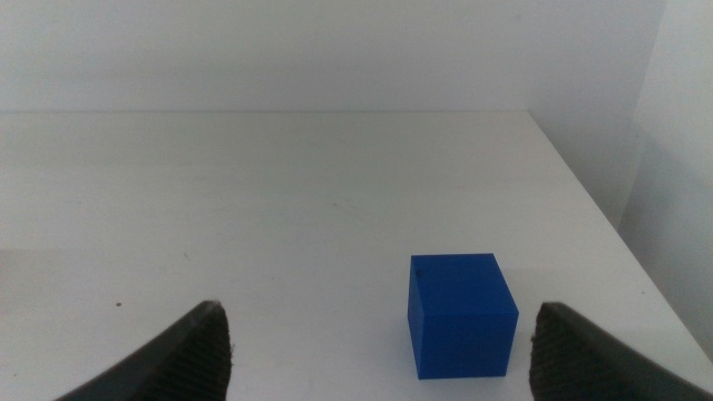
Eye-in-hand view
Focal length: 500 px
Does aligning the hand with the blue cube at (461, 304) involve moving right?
yep
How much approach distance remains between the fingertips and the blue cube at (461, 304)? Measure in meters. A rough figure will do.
0.13
